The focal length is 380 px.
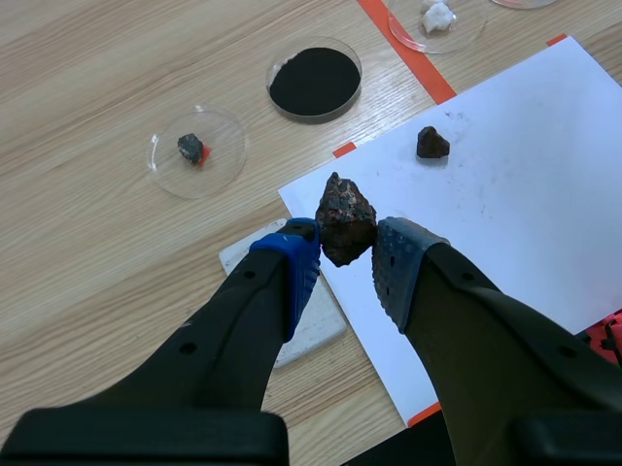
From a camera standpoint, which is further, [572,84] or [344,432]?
[572,84]

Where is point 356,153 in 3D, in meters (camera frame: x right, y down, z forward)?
(0.035, -0.073, 0.322)

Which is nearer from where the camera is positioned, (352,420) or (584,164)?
(352,420)

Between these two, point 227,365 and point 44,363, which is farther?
point 44,363

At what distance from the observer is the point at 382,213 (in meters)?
0.303

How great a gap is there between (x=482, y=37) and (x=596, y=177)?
15.8 cm

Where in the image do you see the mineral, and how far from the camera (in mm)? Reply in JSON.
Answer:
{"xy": [345, 216], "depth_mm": 135}

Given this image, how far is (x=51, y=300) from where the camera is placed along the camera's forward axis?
0.315 m

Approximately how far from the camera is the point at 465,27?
34.8 centimetres

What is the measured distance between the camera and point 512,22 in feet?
1.128

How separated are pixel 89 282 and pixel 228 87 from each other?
212mm

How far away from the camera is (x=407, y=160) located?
0.315 metres

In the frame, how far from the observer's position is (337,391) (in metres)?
0.272

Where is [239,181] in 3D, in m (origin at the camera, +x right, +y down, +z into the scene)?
(-0.064, -0.050, 0.327)

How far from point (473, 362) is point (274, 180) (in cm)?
25.7

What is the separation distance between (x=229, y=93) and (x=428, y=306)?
311mm

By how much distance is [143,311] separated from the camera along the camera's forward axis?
303mm

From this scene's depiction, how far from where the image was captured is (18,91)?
1.266 feet
